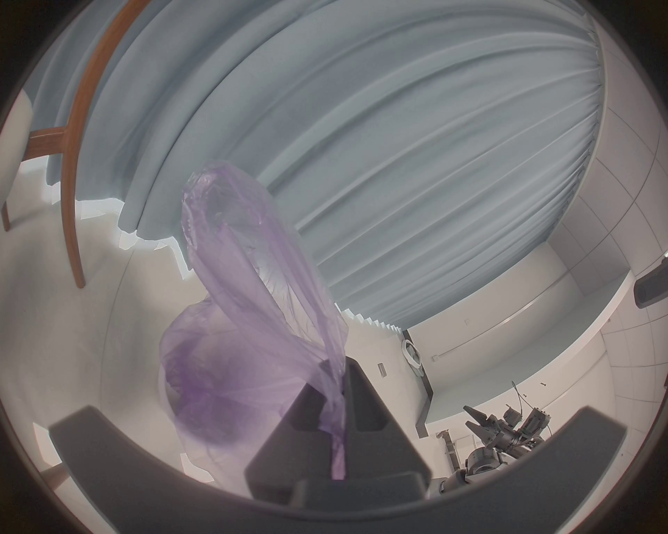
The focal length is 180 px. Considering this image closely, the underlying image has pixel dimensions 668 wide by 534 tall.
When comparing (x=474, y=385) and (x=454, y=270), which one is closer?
(x=454, y=270)

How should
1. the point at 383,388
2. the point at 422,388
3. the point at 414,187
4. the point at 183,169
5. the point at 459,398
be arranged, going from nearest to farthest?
the point at 183,169 → the point at 414,187 → the point at 383,388 → the point at 459,398 → the point at 422,388

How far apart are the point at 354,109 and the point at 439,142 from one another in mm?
328

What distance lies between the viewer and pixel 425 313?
2201 millimetres

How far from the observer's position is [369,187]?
23.27 inches

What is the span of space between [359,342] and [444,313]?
185.4cm

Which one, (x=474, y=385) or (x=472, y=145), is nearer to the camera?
(x=472, y=145)

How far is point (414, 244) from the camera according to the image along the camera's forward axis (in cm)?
88.2

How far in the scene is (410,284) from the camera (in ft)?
4.19

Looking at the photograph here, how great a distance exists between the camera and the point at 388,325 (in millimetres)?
2141

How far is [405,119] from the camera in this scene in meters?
0.39

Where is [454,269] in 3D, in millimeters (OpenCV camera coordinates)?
(985, 4, 1291)

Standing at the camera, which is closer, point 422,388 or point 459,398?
point 459,398

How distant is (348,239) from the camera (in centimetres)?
66.8

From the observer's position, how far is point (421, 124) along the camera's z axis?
1.255 ft

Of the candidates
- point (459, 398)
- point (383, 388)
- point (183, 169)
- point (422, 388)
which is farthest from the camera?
point (422, 388)

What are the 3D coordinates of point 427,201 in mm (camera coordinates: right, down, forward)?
(400, -284, 679)

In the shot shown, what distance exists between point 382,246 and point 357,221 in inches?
7.95

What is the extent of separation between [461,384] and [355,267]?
258.2 cm

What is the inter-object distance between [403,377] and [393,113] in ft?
7.03

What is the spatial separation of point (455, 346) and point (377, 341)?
1.55 metres

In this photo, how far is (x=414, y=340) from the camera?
2522mm

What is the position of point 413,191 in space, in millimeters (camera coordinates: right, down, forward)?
(280, -270, 569)
